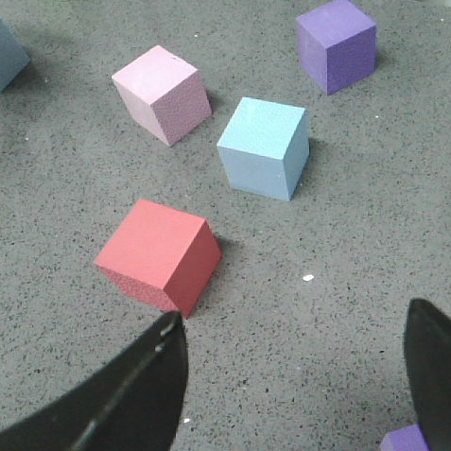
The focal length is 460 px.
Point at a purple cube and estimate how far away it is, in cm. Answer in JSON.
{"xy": [337, 34], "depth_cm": 45.8}
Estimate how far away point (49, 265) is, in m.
0.413
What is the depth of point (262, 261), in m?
0.396
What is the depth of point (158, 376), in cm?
9.3
